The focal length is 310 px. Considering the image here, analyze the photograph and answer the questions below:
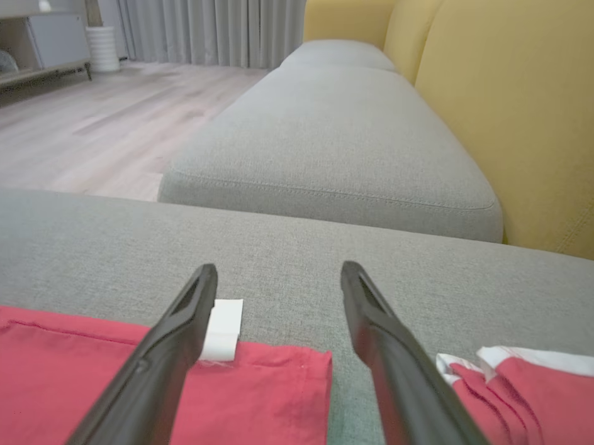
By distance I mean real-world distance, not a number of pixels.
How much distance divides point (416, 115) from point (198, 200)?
1.791 ft

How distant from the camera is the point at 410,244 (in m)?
0.307

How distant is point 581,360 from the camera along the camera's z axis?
0.161 meters

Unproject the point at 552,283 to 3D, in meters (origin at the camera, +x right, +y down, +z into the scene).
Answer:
(0.221, 0.053, 0.274)

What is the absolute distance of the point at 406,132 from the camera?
0.617m

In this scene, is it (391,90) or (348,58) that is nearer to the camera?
(391,90)

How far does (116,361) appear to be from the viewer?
0.507 ft

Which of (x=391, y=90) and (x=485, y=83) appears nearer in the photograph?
(x=485, y=83)

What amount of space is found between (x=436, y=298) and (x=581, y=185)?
31.5 centimetres

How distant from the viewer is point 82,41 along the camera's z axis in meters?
2.327

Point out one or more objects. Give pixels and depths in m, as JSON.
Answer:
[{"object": "white tag", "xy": [223, 329], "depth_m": 0.183}, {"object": "cloth", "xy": [563, 398], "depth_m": 0.132}, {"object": "yellow backrest", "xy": [563, 121], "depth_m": 0.434}]

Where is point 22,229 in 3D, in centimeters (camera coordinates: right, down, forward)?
(-25.2, 0.6, 26.2)

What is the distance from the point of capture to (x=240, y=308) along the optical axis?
0.201 metres

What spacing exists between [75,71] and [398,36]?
8.841 ft

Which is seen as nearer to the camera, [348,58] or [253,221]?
[253,221]

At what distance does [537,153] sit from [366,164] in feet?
0.794

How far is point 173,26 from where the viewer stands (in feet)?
10.421

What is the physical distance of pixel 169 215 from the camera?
0.311m
